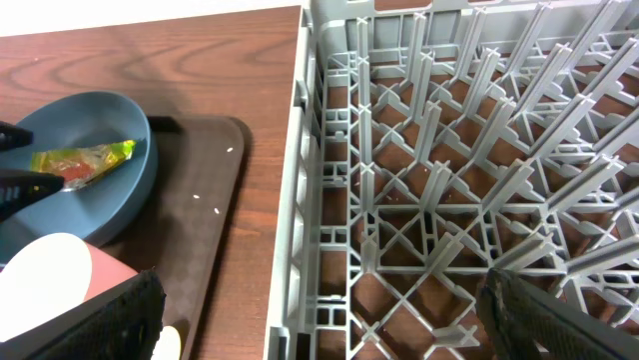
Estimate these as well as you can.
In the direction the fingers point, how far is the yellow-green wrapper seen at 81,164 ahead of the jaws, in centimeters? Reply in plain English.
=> In the gripper's forward direction, the gap from the tips to the yellow-green wrapper seen at 81,164 measures 25.8 cm.
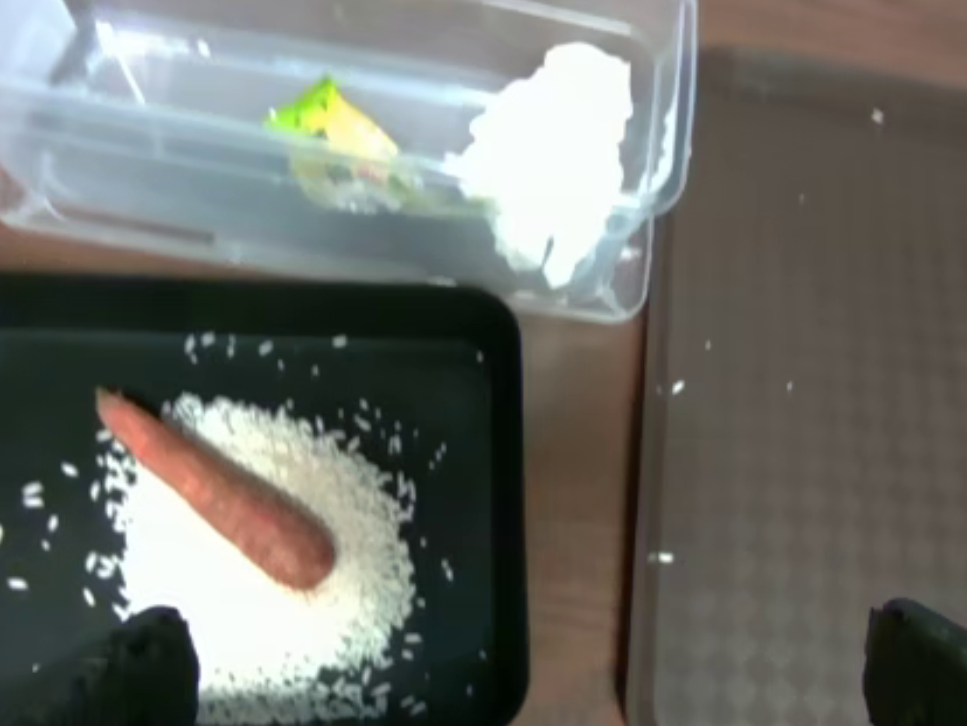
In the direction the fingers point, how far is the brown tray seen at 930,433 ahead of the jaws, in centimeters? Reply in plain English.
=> In the gripper's forward direction, the gap from the tips to the brown tray seen at 930,433 measures 25.8 cm.
